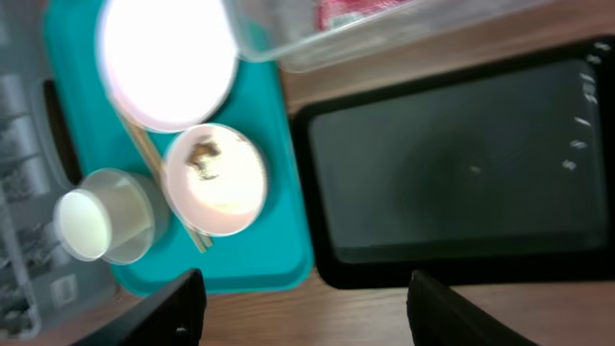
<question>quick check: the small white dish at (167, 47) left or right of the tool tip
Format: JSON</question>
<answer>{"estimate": "left"}</answer>
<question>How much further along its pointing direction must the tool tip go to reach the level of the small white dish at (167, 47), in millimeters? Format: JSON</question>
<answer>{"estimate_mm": 320}</answer>
